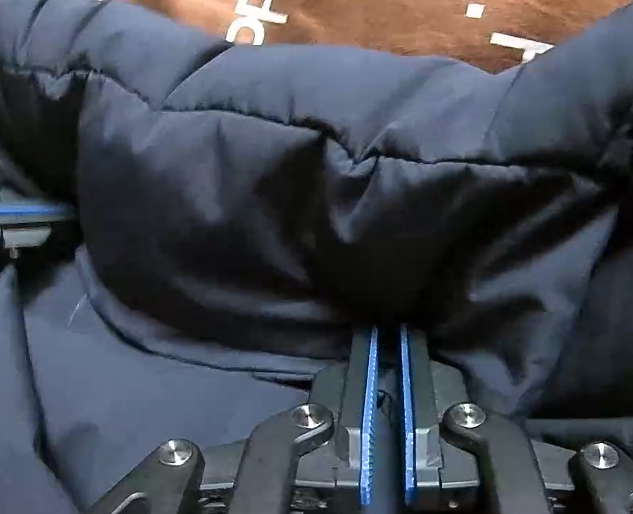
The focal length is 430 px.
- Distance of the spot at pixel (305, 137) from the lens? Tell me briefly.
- Approximately 8.7 centimetres.
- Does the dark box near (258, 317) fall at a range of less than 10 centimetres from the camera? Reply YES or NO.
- I don't see any dark box in this image.
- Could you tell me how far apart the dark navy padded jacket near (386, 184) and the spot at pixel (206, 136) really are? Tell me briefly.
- That's roughly 4.2 centimetres.
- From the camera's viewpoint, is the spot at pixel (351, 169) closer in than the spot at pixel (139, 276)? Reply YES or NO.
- YES
